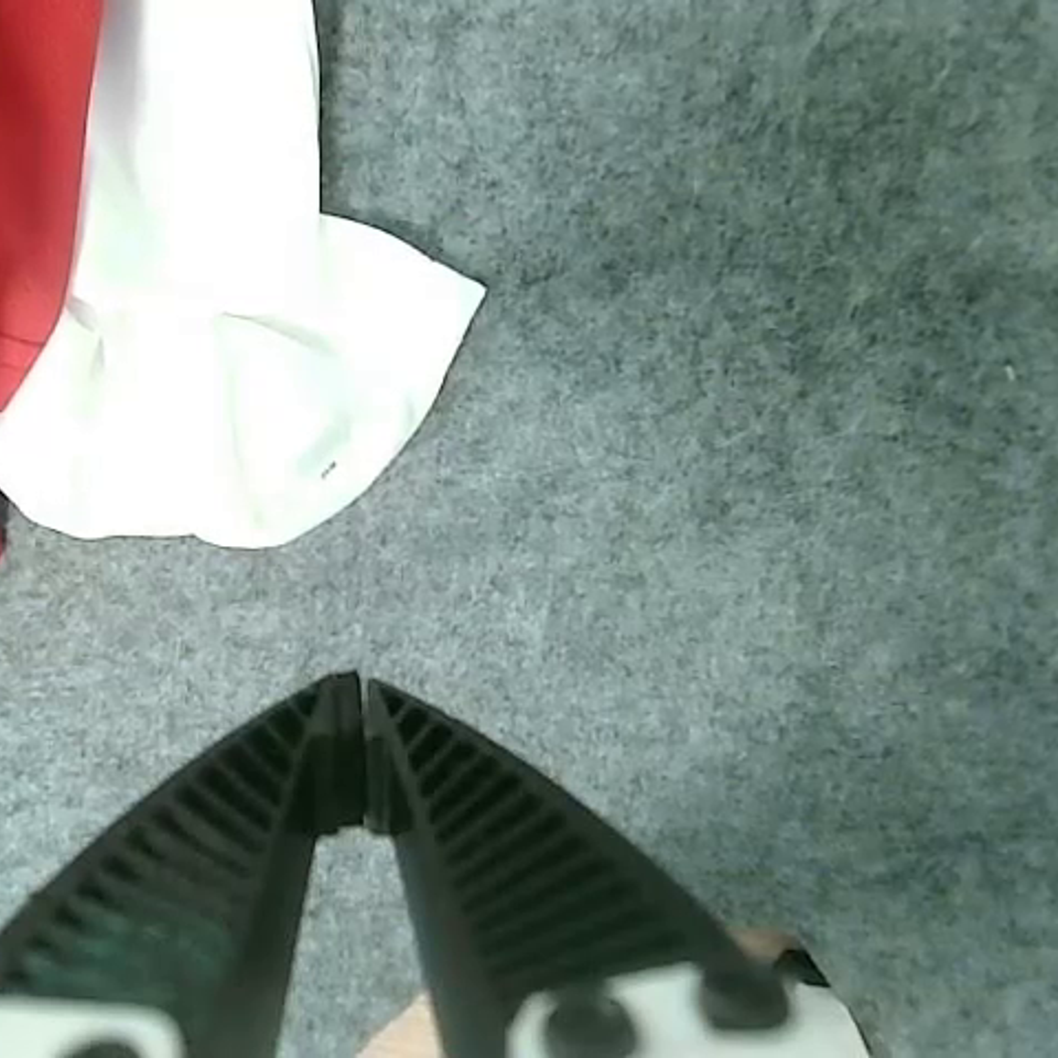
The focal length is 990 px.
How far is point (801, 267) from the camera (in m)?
0.21
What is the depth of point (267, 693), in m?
0.24
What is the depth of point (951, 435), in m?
0.21
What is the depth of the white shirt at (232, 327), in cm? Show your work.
Physical span ≈ 9.6 cm
Opposite edges: (159, 537), (318, 86)
Apparent span = √((318 − 159)² + (537 − 86)²) = 478 px
Depth = focal length × physical span ÷ apparent span = 990 × 9.6 ÷ 478 = 19.9 cm
